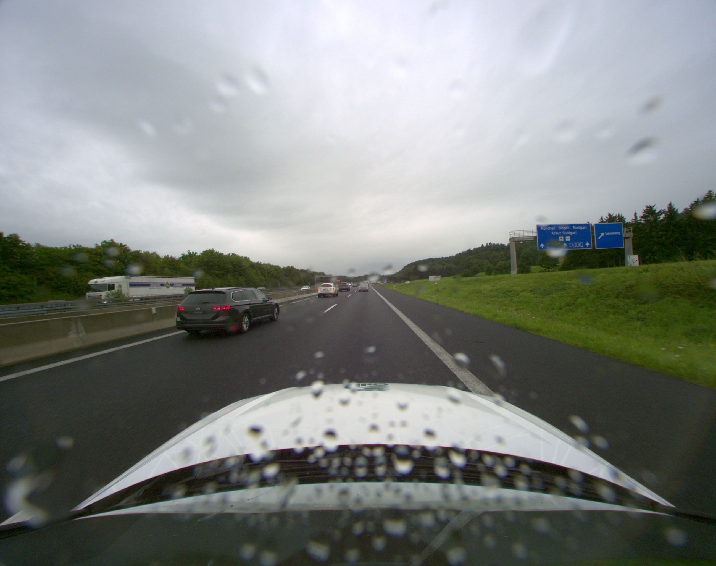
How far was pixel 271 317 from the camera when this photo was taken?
1083cm

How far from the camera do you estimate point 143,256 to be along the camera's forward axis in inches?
2553

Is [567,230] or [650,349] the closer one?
[650,349]

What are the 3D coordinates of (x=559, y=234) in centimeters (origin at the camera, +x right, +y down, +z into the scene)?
(3055, -718, 4163)

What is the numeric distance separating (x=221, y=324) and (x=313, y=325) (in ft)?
10.8

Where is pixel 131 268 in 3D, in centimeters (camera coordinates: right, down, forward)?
(-5193, -290, 6018)

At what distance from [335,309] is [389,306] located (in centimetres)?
360

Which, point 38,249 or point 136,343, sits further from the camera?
point 38,249

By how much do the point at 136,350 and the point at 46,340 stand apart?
1.81 metres

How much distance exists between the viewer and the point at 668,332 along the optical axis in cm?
704

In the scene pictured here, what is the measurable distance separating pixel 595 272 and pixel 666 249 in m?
67.8

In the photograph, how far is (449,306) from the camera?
16314 millimetres

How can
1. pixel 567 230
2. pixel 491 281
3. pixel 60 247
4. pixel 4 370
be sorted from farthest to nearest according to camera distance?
pixel 60 247
pixel 567 230
pixel 491 281
pixel 4 370

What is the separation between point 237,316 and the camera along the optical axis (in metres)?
8.11

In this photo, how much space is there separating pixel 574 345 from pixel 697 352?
6.31ft

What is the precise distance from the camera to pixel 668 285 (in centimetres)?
877

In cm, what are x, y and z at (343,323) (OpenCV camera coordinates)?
(-75, 156, 1014)

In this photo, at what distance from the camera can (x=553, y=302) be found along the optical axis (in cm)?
1250

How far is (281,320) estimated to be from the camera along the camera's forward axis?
11.2 meters

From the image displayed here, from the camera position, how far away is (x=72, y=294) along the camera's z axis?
46.2 m

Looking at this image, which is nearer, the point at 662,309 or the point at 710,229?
the point at 662,309

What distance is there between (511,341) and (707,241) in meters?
83.8

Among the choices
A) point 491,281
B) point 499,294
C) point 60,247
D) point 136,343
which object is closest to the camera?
point 136,343
